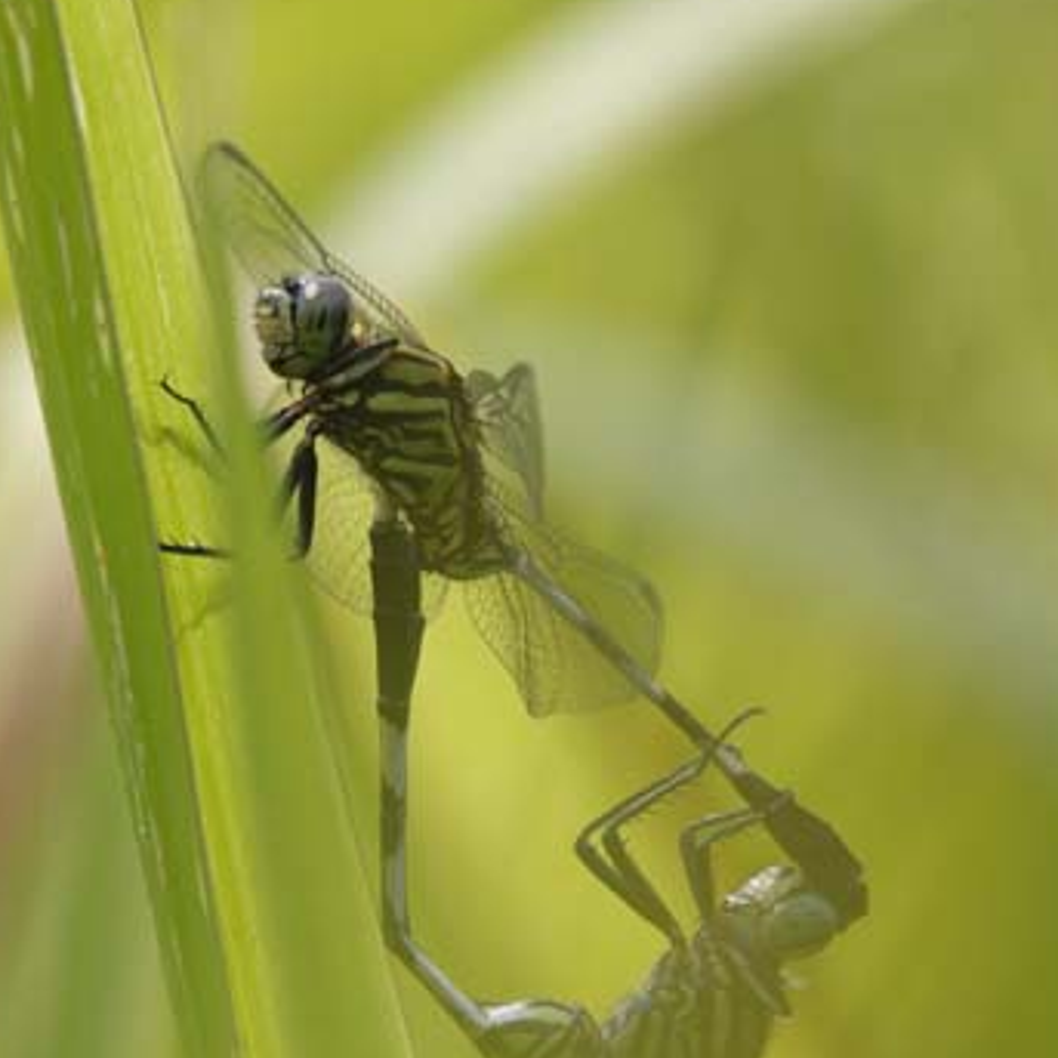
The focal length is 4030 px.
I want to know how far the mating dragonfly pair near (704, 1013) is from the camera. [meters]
0.239
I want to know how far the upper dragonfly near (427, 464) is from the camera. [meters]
0.261
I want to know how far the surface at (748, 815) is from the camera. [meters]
0.249
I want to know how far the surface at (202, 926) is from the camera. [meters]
0.197
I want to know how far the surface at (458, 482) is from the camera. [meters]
0.262
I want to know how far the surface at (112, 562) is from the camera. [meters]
0.197
